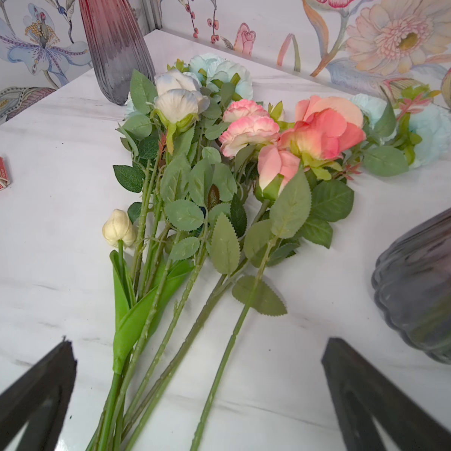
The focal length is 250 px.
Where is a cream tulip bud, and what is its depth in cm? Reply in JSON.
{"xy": [117, 229], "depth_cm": 27.9}
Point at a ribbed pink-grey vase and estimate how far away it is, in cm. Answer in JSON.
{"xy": [117, 46], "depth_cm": 38.7}
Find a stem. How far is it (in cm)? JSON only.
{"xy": [252, 295], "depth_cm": 23.5}
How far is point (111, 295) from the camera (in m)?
0.276
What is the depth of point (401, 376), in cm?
20.8
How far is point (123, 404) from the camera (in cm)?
20.7
